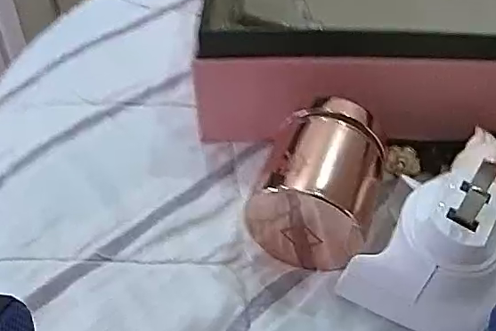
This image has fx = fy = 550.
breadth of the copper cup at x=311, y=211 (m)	0.04
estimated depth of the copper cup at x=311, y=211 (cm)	19
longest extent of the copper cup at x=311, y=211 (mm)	67
